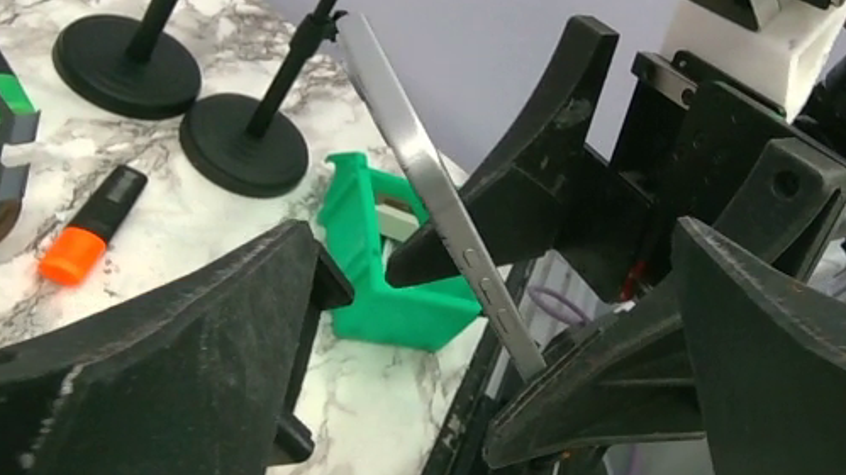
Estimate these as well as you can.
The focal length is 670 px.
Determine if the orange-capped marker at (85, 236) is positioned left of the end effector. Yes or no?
Yes

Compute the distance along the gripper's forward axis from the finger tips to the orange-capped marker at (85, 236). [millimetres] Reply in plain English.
The approach-axis offset between the TCP and the orange-capped marker at (85, 236) is 151 millimetres.

